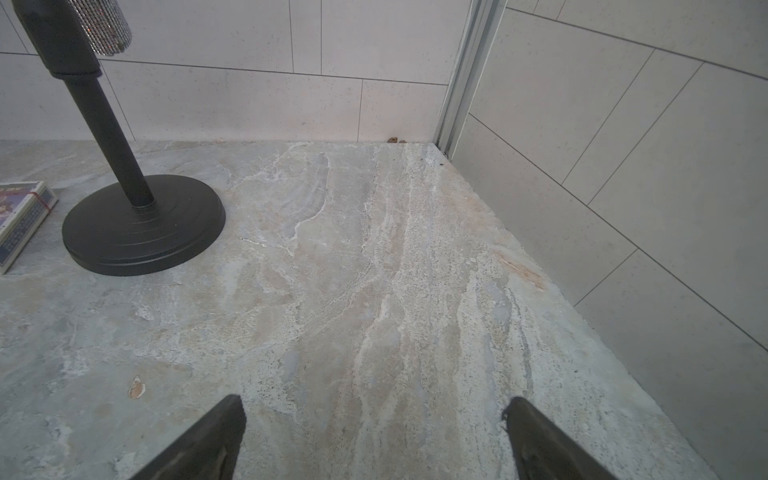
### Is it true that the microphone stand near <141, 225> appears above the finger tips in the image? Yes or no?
Yes.

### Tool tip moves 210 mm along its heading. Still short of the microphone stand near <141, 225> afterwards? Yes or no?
No.

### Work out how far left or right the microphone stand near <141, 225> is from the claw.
201 mm left.

